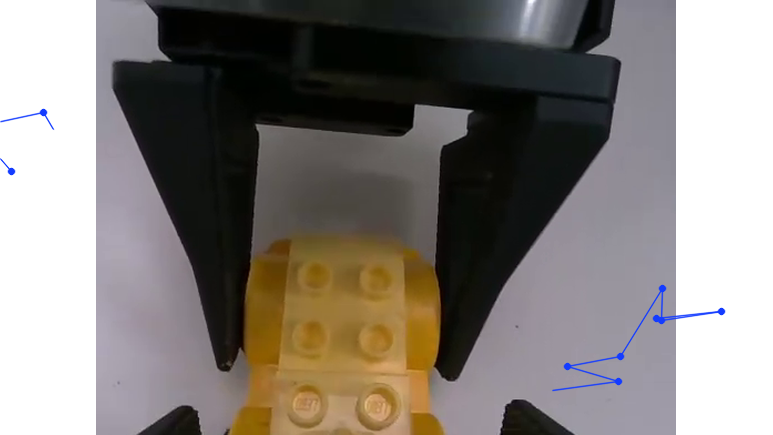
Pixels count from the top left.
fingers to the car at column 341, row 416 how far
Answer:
I'd put it at 5mm.
